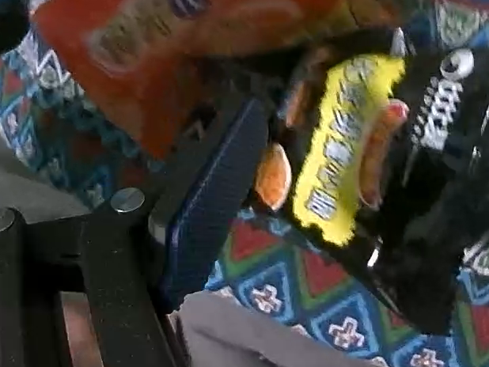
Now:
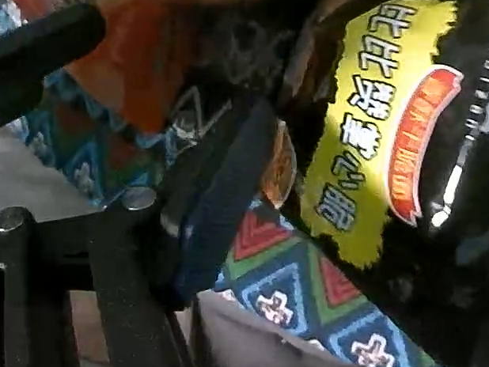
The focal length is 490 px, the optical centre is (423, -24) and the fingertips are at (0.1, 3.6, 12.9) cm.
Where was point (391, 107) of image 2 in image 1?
[360, 130]
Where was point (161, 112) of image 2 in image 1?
[170, 141]
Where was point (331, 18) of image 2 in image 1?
[316, 68]
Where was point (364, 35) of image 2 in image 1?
[341, 80]
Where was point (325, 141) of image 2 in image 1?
[313, 156]
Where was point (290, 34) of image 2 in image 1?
[279, 80]
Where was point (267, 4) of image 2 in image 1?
[260, 56]
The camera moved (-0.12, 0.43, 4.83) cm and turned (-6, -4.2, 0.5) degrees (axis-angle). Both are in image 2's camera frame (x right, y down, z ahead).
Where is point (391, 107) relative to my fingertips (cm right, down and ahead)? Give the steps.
Same point in image 1: (360, 130)
Lens distortion: too large to triangulate
Depth by eye ≈ 10.1 cm
Right of the camera = (x - centre x) · depth / focal length = (391 - 423) · 10.1 / 490 = -0.7 cm
Down from the camera = (y - centre y) · depth / focal length = (107 - (-24)) · 10.1 / 490 = 2.7 cm
From the fingertips = (right, down, depth) - fingertips = (-0.7, 2.7, 10.1) - (0.1, 3.6, 12.9) = (-0.8, -0.9, -2.8) cm
Between the fingers? maybe
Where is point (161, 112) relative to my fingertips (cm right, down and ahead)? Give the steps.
Same point in image 1: (170, 141)
Lens distortion: significant, but it mostly cancels in the depth
With the camera's turn undone = (170, 141) rotated by (6, 4.2, -0.5) degrees = (221, 83)
Shift in x = 221 - 161 = 60 px
Pixels from centre = 221 - 423 = -202 px
Depth = (focal length · move right - pixels from centre · move ahead) / shift = (490 · (-0.12) - (-202) · 4.83) / 60 = (-58.8 - (-975.66)) / 60 = 916.86 / 60 = 15.3 cm
Right of the camera ≈ -9.4 cm
Down from the camera ≈ 4.9 cm
From the fingertips = (right, down, depth) - fingertips = (-9.4, 4.9, 15.3) - (0.1, 3.6, 12.9) = (-9.5, 1.3, 2.4) cm
Between the fingers? no
